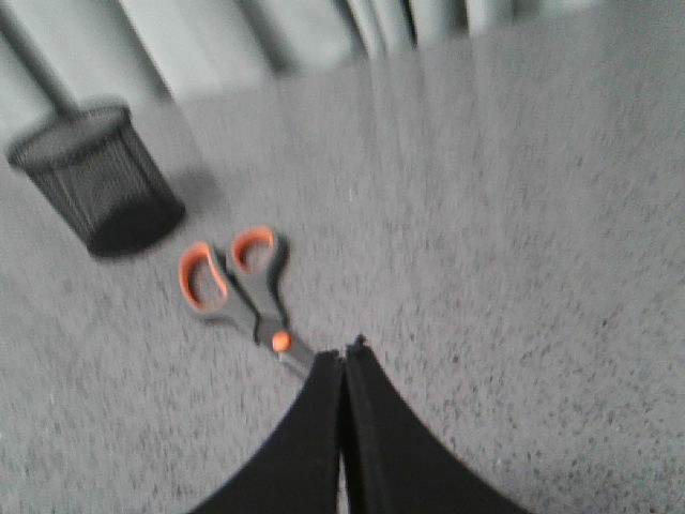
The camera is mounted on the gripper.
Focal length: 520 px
Is the scissors within a radius of 16 cm around the gripper fingertips? (yes/no)
=> No.
Estimate how much forward motion is left before the fingertips draw level with the bin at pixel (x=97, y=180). (in cm)
=> 27.3
Is the bin on the left or right of the gripper as seen in the photo?
=> left
